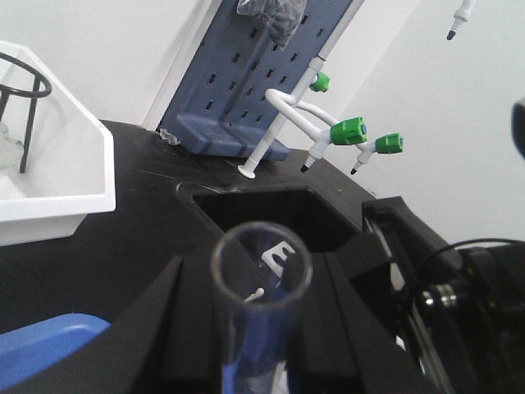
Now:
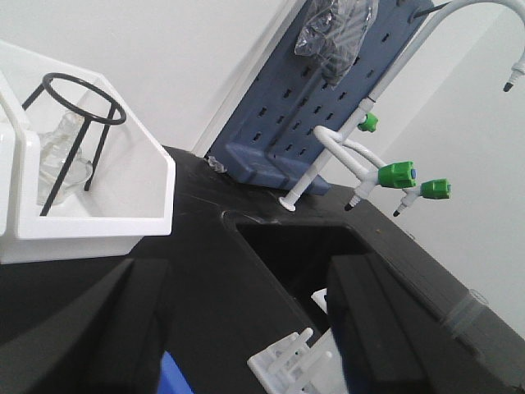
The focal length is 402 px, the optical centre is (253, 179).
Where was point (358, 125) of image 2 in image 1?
[310, 85]
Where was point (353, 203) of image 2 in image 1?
[308, 164]
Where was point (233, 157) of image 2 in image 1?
[186, 128]
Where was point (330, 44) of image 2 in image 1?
[274, 2]
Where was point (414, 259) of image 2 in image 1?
hidden
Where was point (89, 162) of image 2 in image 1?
[20, 142]
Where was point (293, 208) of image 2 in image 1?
[252, 176]
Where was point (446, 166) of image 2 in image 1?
[401, 122]
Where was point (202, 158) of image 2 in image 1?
[153, 131]
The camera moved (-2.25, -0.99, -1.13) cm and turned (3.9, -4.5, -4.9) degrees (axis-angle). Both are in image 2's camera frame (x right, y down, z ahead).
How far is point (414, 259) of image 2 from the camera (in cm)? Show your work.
In image 1: hidden, so can't triangulate
Depth by eye ≈ 117.8 cm
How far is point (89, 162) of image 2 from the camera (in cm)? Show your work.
In image 1: (20, 142)
Lens distortion: small
Corrected for the turn = (20, 142) rotated by (-3.9, 4.5, 4.9) degrees = (64, 153)
Disparity in x = 64 − 89 = -25 px
Pixels from centre = 64 − 253 = -189 px
Depth = (focal length × move right − pixels from centre × move ahead) / disparity = (402 × (-2.25) − (-189) × (-1.13)) / (-25) = (-904.5 − 213.57) / (-25) = -1118.07 / (-25) = 44.7 cm
